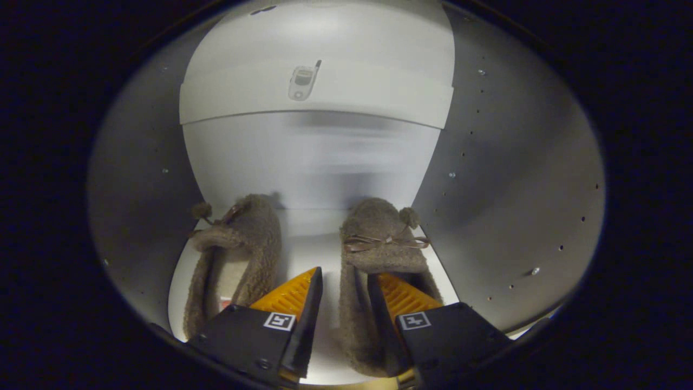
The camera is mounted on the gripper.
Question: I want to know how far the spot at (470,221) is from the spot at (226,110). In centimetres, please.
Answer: around 28.2 centimetres

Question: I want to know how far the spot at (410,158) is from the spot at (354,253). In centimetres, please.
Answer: around 14.8 centimetres

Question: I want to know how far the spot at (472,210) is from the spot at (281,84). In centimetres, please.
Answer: around 23.1 centimetres

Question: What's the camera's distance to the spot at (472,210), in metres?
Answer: around 0.141 metres

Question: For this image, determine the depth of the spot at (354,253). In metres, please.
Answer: around 0.131 metres

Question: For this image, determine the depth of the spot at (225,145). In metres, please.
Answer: around 0.158 metres

